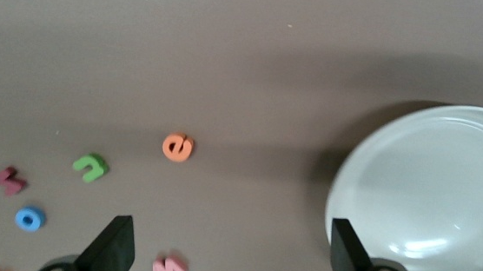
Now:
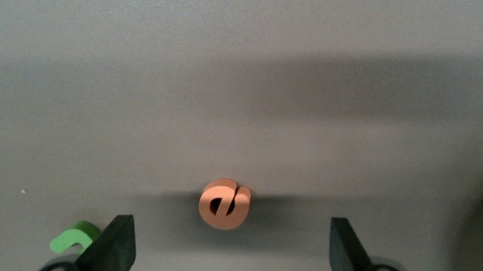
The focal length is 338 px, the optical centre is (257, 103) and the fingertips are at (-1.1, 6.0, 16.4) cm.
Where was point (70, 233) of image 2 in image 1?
[85, 158]
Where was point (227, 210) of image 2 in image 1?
[179, 149]
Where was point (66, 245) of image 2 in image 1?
[83, 166]
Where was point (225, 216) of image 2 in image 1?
[178, 152]
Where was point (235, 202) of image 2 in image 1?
[184, 144]
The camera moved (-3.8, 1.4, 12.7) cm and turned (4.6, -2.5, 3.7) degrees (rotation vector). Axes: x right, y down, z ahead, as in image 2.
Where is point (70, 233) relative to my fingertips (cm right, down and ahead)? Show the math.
In image 1: (85, 158)
Lens distortion: small
Without the rotation = (85, 158) rotated by (-4.6, 2.5, -3.7) degrees = (105, 195)
Parallax in y = 195 − 233 = -38 px
Pixels from centre = 195 − 103 = 92 px
Depth = (focal length × move down − pixels from centre × move ahead) ÷ parallax = (338 × 1.4 − 92 × 12.7) ÷ (-38) = (473.2 − 1168.4) ÷ (-38) = -695.2 ÷ (-38) = 18.3 cm
Right of the camera ≈ -10.3 cm
Down from the camera ≈ 7.1 cm
Offset = (right, down, depth) − fingertips = (-10.3, 7.1, 18.3) − (-1.1, 6.0, 16.4) = (-9.2, 1.1, 1.9) cm
Would the fingertips close on that exact spot? no
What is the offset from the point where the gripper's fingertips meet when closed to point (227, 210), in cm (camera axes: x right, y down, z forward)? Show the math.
In image 1: (179, 149)
Lens distortion: small
Without the rotation = (179, 149) rotated by (-4.6, 2.5, -3.7) degrees = (197, 181)
Parallax in x = 197 − 227 = -30 px
Pixels from centre = 197 − 257 = -60 px
Depth = (focal length × move right − pixels from centre × move ahead) ÷ parallax = (338 × (-3.8) − (-60) × 12.7) ÷ (-30) = (-1284.4 − (-762)) ÷ (-30) = -522.4 ÷ (-30) = 17.4 cm
Right of the camera = (x − centre x) × depth ÷ focal length = (227 − 257) × 17.4 ÷ 338 = -1.5 cm
Down from the camera = (y − centre y) × depth ÷ focal length = (210 − 103) × 17.4 ÷ 338 = 5.5 cm
Offset = (right, down, depth) − fingertips = (-1.5, 5.5, 17.4) − (-1.1, 6.0, 16.4) = (-0.4, -0.5, 1.0) cm
Would the fingertips close on that exact spot? maybe
